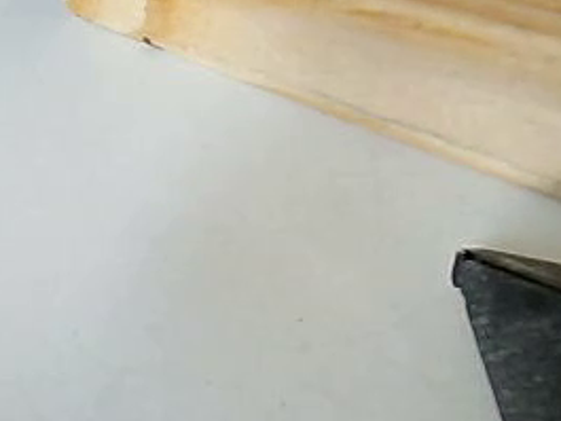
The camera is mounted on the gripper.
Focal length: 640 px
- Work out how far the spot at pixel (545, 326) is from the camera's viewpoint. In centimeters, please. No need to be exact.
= 8
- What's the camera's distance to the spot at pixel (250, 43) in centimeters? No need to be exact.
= 14
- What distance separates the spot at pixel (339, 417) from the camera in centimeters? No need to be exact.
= 10
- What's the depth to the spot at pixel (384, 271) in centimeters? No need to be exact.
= 11
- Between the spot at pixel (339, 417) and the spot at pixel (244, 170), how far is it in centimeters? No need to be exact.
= 5
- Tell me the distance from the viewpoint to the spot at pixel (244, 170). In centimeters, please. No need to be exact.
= 13
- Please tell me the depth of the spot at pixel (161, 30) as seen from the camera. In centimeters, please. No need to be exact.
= 16
